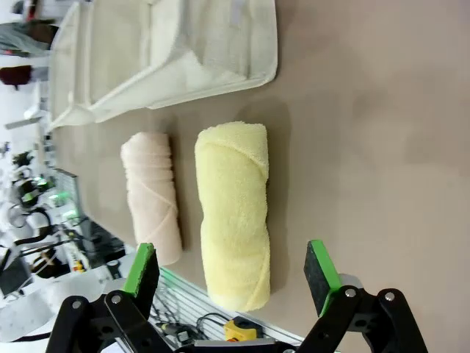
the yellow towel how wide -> 6.8 cm.
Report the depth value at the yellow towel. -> 26.6 cm.
